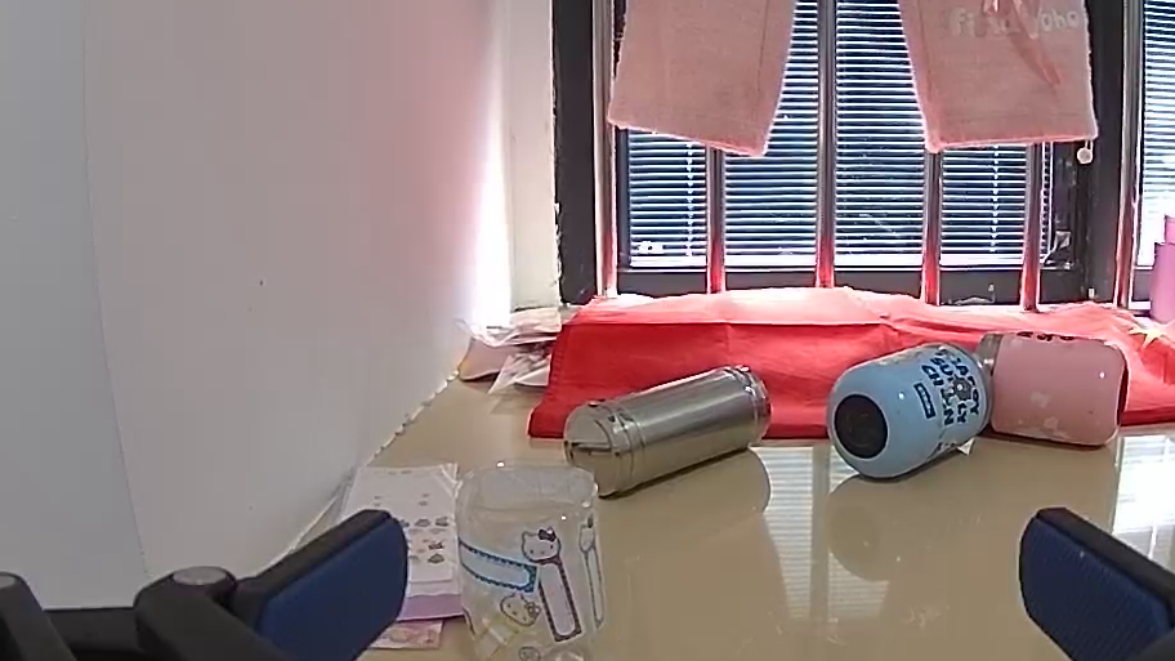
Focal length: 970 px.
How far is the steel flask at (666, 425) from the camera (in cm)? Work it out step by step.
Real span ≈ 6.2 cm
Edges: (654, 388), (682, 471)
Span in the image = √((682 - 654)² + (471 - 388)²) = 88 px
Distance from the camera = focal length · real span / span in the image = 970 · 6.2 / 88 = 68.3 cm
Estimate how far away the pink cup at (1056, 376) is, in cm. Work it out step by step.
Real span ≈ 8.2 cm
Edges: (1054, 444), (1058, 338)
Span in the image = √((1058 - 1054)² + (444 - 338)²) = 106 px
Distance from the camera = focal length · real span / span in the image = 970 · 8.2 / 106 = 75.0 cm
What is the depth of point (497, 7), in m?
1.132
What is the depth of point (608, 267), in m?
1.169
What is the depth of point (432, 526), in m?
0.579
